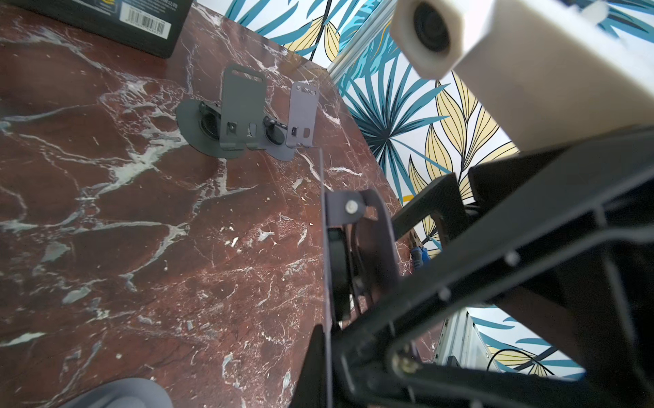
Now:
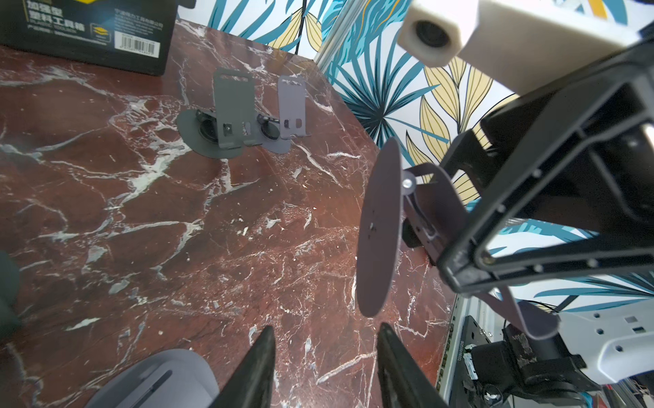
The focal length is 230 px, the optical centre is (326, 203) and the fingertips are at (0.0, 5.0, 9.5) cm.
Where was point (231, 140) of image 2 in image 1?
[233, 141]
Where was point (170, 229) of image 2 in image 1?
[150, 231]
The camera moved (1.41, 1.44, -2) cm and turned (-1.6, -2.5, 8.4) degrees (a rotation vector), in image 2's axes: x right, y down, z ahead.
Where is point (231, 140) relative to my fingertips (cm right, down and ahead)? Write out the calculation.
In image 1: (233, 141)
Lens distortion: small
With the camera's turn undone = (233, 141) rotated by (1.6, 2.5, -8.4) degrees = (235, 149)
Shift in y = 149 - 140 = 9 px, too small to triangulate
Estimated depth: about 28.8 cm
Right of the camera: about -11.9 cm
Down from the camera: about -7.3 cm
From the fingertips = (right, down, depth) - fingertips = (-11.9, -7.3, 28.8) - (0.0, 5.0, 9.5) = (-11.9, -12.3, 19.3) cm
Between the fingers? no
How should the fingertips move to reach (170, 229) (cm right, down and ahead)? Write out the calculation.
In image 1: (150, 231)
Lens distortion: small
With the camera's turn undone = (150, 231) rotated by (1.6, 2.5, -8.4) degrees = (171, 248)
Shift in y = 248 - 229 = 19 px
Pixels from centre = 248 - 203 = 45 px
Depth = (focal length * move down - pixels from centre * move ahead) / shift = (230 * 1.44 - 45 * (-2)) / 19 = (331.2 - (-90)) / 19 = 421.2 / 19 = 22.2 cm
Right of the camera = (x - centre x) * depth / focal length = (170 - 326) * 22.2 / 230 = -15.1 cm
Down from the camera = (y - centre y) * depth / focal length = (229 - 203) * 22.2 / 230 = 2.5 cm
From the fingertips = (right, down, depth) - fingertips = (-15.1, 2.5, 22.2) - (0.0, 5.0, 9.5) = (-15.1, -2.5, 12.7) cm
Between the fingers? no
